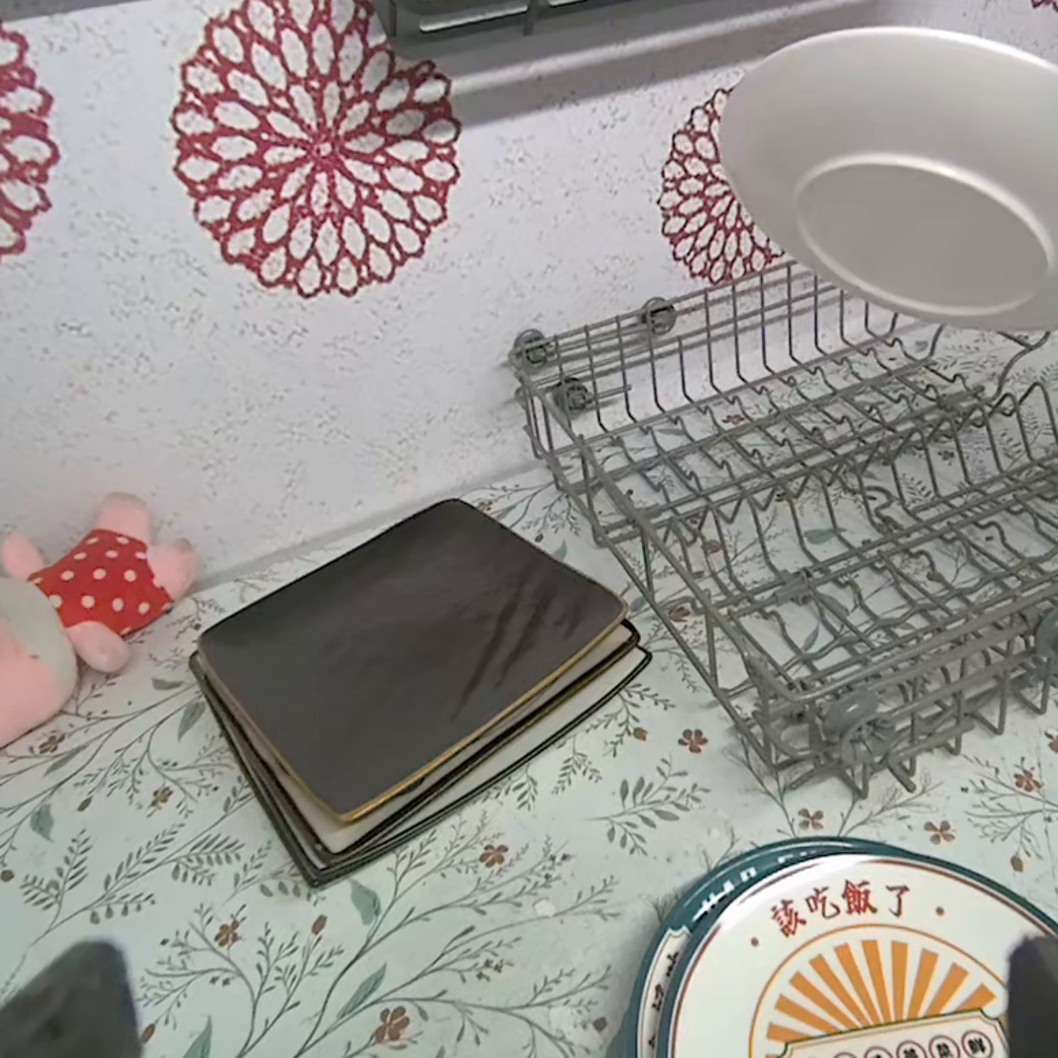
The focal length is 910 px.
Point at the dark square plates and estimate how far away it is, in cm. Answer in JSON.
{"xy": [401, 649], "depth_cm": 54.2}
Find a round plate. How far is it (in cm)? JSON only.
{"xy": [919, 179], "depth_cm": 33.1}
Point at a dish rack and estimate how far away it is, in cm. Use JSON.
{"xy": [946, 520], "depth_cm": 65.9}
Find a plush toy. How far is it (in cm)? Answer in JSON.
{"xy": [12, 622], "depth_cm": 59.1}
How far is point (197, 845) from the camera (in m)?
0.515
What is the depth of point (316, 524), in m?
0.787
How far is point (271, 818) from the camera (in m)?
0.493
